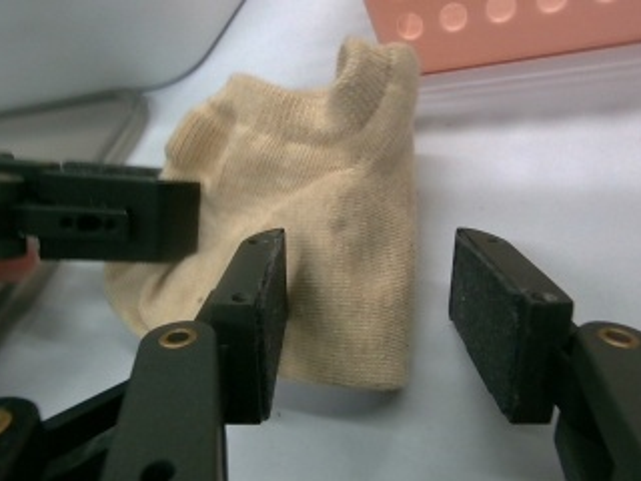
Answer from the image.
Could you work out the distance between the sock at <331, 179> and the spot at <345, 423>? (in m) Digits only.
0.058
Which is the more distant of the sock at <331, 179> and the spot at <529, 159>?
spot at <529, 159>
Relative to the camera, is the spot at <345, 423> farther off than the spot at <65, 363>?
no
How far does the spot at <347, 161> lie from the point of view of this shot? (in m) Digits only.
0.106
